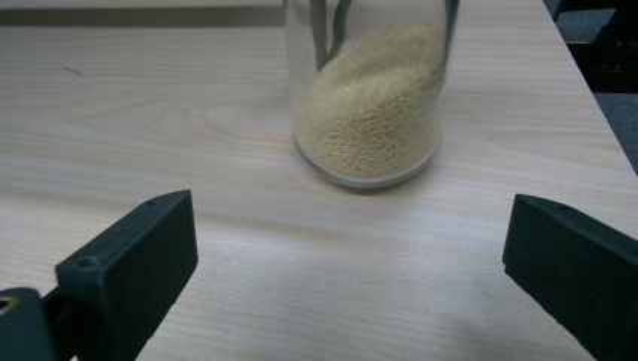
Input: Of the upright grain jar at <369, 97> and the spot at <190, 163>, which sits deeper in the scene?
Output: spot at <190, 163>
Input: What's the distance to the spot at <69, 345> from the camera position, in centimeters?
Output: 5.6
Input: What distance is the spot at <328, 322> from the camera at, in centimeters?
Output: 16.4
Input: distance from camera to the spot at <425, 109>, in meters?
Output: 0.181
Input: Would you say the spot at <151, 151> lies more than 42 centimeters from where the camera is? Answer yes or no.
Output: No.
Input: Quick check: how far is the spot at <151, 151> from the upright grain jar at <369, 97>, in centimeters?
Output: 18.1
